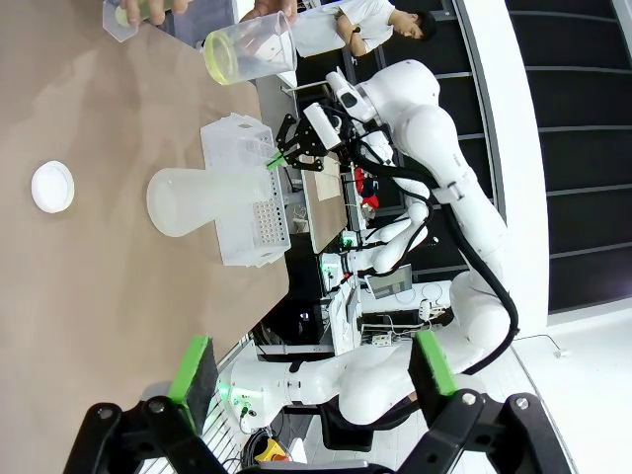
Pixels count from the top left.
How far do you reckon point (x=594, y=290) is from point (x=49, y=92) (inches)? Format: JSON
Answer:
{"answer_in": 226.4}
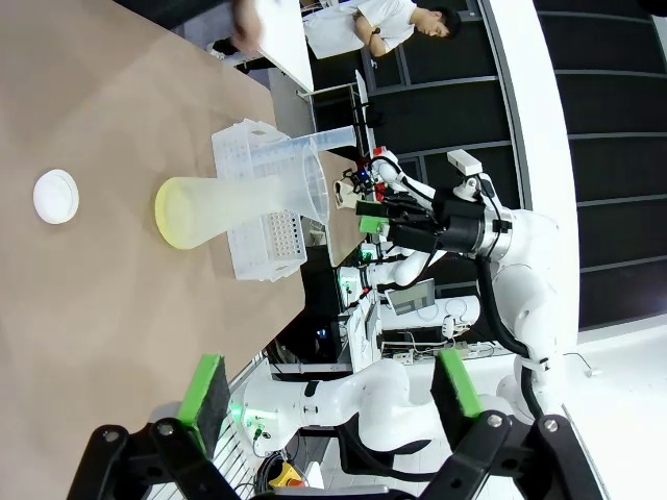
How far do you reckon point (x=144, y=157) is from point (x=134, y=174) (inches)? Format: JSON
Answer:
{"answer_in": 1.3}
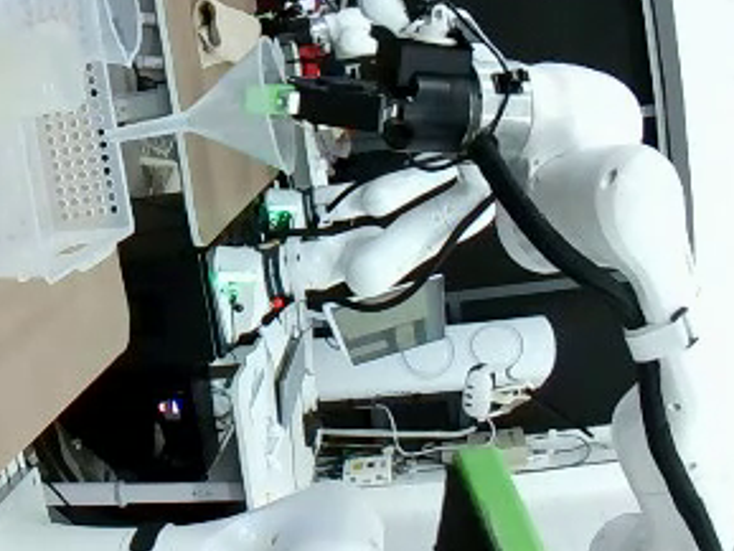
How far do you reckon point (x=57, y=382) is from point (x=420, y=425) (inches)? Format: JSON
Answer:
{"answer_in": 166.1}
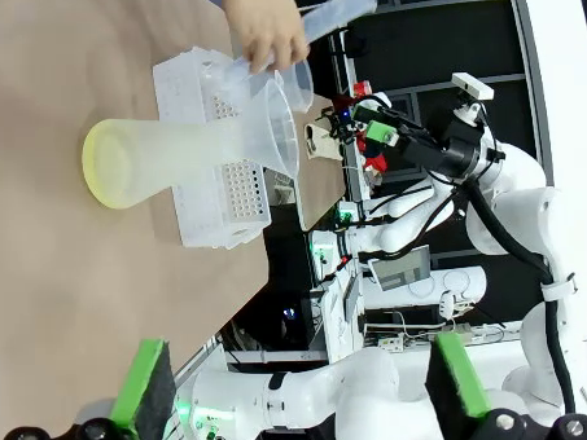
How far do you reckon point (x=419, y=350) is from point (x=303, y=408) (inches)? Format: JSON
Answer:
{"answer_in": 164.8}
